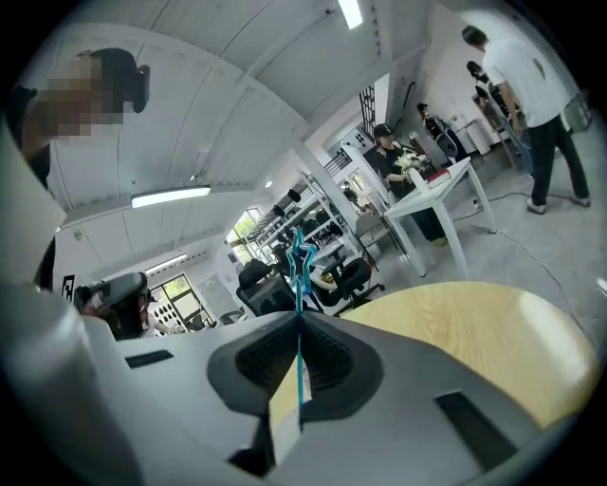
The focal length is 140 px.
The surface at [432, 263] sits 125 cm from the camera.
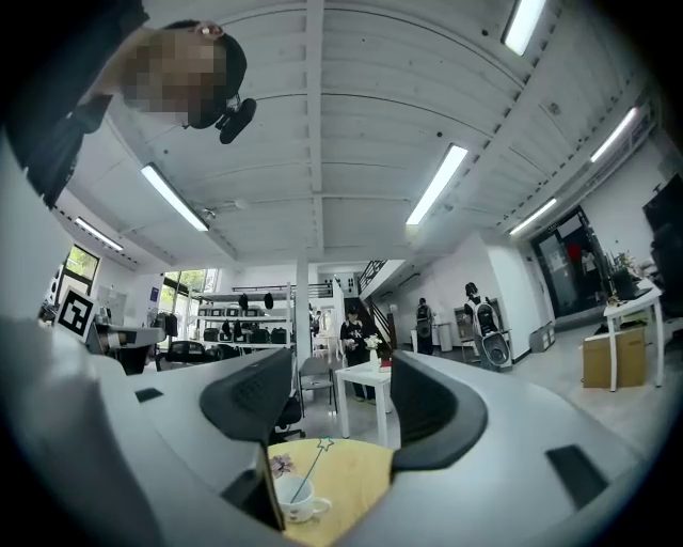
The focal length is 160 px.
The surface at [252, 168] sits 153 cm from the camera.
